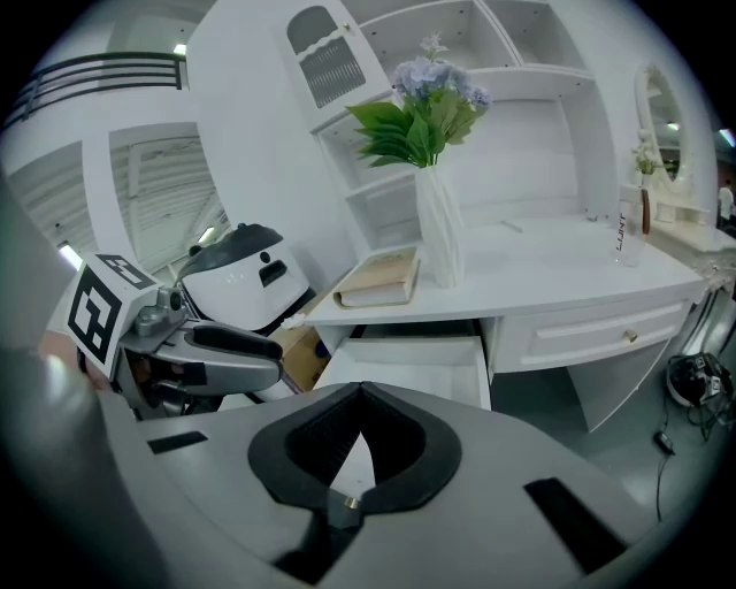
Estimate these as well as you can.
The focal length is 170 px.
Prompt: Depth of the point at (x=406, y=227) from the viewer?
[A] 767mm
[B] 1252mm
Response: A

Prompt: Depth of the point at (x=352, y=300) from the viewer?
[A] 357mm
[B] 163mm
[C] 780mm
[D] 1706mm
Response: A

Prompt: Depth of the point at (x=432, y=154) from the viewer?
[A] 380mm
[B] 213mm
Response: B

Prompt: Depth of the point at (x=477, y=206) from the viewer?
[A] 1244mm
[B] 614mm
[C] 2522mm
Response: B

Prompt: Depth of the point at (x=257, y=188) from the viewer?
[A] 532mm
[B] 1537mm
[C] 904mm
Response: C

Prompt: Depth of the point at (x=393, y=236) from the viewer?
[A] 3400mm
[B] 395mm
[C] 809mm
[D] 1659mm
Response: C

